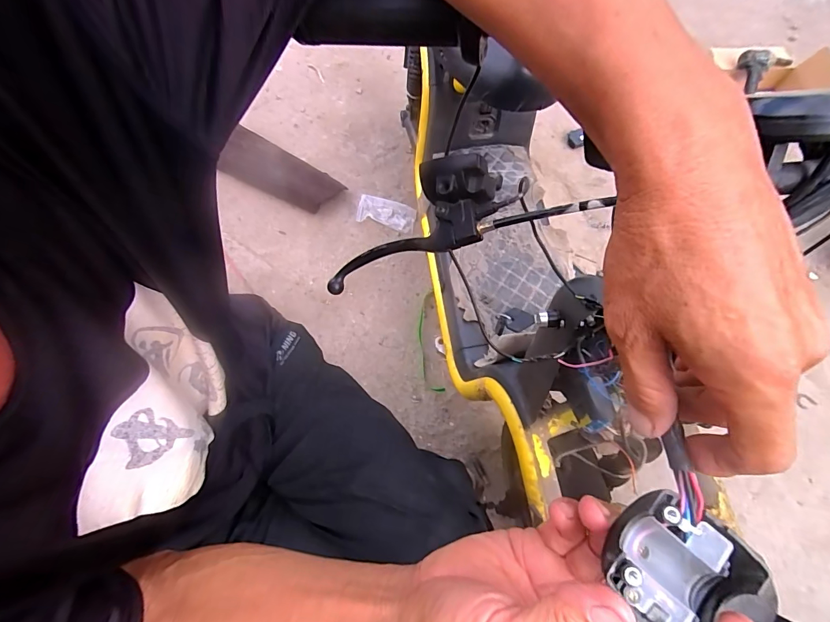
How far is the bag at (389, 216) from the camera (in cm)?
133.0
